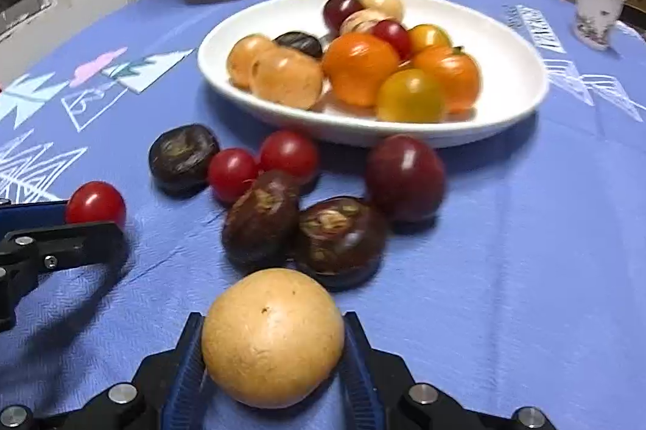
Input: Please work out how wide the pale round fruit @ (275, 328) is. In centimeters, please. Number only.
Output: 4.3
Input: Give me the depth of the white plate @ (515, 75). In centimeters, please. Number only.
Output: 21.6
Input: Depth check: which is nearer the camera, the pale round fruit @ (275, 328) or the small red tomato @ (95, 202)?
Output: pale round fruit
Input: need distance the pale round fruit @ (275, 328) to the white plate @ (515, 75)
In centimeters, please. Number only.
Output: 25.7
